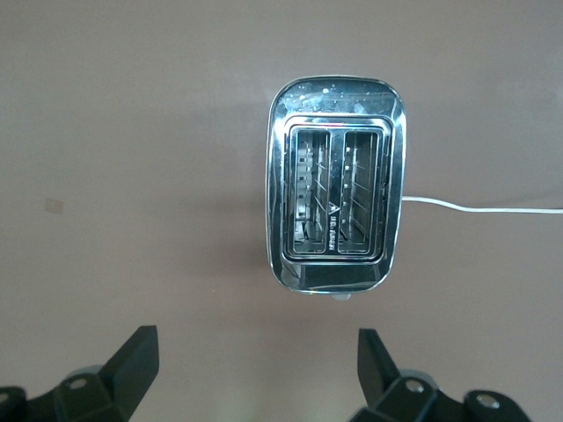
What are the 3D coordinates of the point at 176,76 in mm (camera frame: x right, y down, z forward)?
(-168, -212, 529)

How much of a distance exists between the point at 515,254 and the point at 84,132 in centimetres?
75.9

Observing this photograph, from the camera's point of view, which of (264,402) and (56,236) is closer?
(56,236)

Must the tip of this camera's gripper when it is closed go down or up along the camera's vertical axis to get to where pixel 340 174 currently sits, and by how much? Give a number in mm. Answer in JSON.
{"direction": "up", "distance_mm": 102}

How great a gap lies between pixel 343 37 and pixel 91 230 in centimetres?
51.9

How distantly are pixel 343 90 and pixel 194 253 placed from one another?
1.223ft

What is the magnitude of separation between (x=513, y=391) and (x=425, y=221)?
1.293 feet

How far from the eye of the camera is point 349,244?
428mm

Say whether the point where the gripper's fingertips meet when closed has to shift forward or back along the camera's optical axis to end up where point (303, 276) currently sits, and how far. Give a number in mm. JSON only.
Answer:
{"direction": "forward", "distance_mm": 240}

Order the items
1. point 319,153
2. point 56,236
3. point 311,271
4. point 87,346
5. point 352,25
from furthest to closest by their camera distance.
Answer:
point 87,346, point 56,236, point 352,25, point 319,153, point 311,271

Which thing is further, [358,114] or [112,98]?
[112,98]

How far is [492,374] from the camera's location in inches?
25.32

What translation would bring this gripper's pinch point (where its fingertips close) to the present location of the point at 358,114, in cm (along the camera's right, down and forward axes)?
(9.1, -16.5, 20.2)

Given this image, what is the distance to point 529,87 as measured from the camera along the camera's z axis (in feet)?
1.76

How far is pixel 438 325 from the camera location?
2.038 ft

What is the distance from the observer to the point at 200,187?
56.5 centimetres

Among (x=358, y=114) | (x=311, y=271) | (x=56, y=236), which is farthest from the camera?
(x=56, y=236)

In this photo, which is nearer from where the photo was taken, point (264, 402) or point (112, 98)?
point (112, 98)

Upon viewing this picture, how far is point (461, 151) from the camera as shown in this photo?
55.7cm

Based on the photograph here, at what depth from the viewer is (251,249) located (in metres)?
0.59

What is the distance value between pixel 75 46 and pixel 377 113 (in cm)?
47.4

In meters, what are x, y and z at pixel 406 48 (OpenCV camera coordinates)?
(0.191, -0.254, 0.524)

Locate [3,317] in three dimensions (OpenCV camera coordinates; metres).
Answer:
(-0.504, 0.190, 0.607)

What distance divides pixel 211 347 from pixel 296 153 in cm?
42.7

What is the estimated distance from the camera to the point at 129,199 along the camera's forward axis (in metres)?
0.57

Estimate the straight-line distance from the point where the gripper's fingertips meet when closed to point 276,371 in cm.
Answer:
53.0

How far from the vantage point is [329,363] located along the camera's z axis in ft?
2.08
